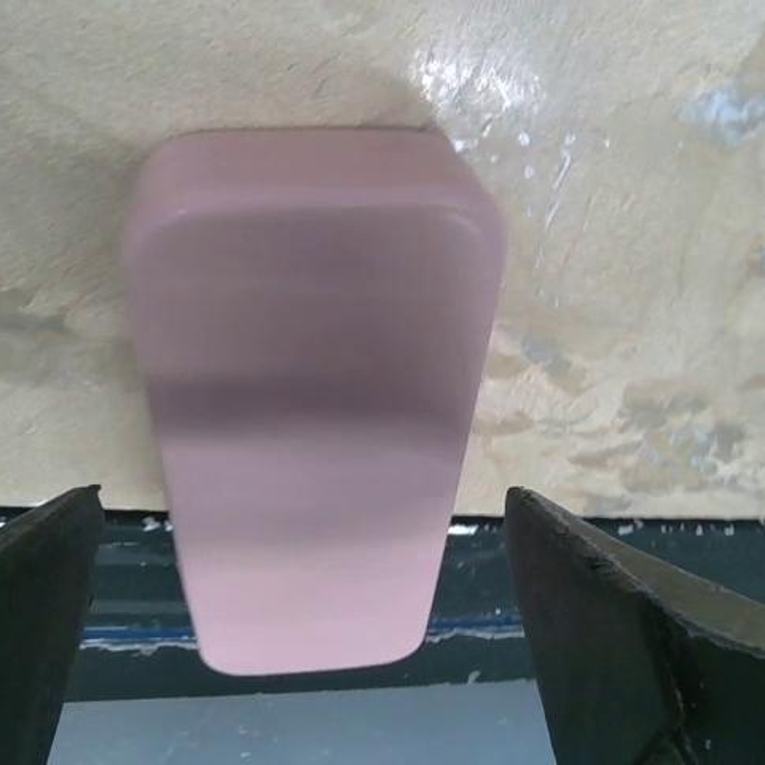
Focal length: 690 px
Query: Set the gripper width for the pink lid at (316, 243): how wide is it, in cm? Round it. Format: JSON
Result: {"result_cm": 7}
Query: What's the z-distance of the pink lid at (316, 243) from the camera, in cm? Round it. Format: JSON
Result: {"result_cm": 11}
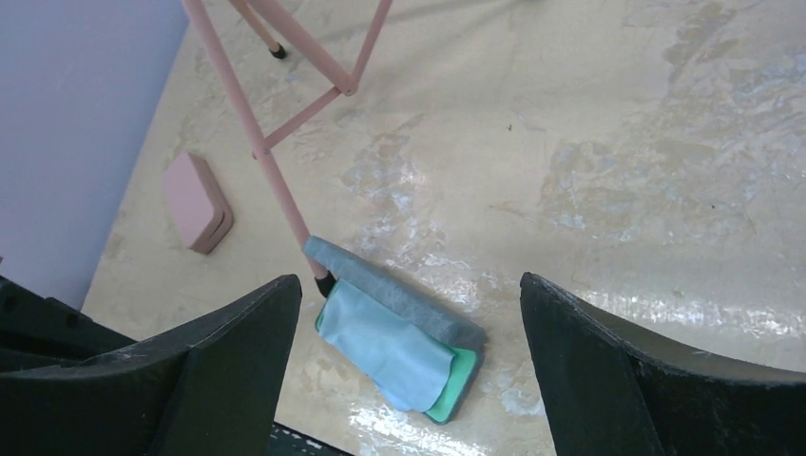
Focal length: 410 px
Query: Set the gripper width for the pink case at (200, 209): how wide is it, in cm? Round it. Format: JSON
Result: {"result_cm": 8}
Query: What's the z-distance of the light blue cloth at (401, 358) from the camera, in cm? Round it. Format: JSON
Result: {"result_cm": 36}
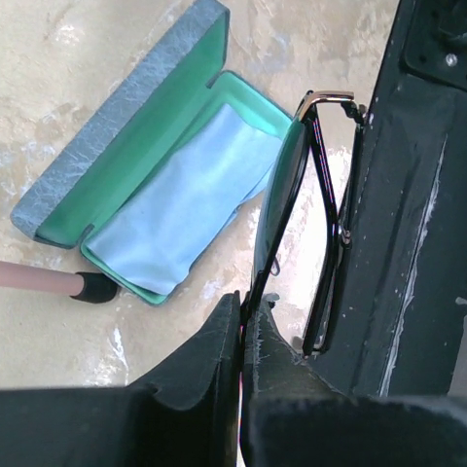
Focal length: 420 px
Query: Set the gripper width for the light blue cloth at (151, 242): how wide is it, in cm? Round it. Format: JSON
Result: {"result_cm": 6}
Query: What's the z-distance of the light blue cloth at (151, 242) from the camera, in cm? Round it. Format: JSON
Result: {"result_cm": 27}
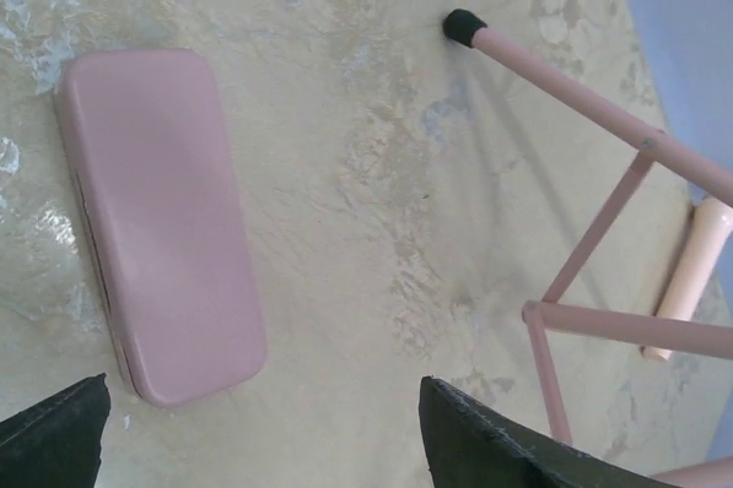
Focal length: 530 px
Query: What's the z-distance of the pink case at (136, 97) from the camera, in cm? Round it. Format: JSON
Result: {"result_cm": 23}
